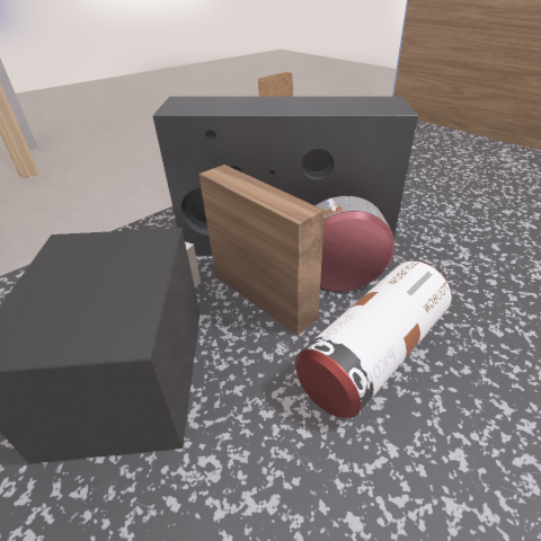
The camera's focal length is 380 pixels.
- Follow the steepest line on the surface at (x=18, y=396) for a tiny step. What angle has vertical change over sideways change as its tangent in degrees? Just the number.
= 90
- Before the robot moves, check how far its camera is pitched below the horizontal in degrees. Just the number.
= 38
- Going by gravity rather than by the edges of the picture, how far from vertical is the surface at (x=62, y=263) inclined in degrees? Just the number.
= 90
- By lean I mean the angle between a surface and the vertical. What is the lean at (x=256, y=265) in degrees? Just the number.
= 0
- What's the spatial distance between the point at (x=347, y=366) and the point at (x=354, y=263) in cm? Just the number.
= 12
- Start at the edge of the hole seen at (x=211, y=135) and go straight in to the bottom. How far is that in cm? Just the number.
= 1
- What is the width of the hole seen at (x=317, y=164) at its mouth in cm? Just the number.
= 3
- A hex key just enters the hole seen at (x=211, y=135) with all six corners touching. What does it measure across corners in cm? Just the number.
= 1
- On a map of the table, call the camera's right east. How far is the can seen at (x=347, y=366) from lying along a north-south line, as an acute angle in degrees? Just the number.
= 47
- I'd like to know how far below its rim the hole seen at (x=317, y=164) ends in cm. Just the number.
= 2
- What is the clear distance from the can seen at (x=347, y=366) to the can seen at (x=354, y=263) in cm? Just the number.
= 1
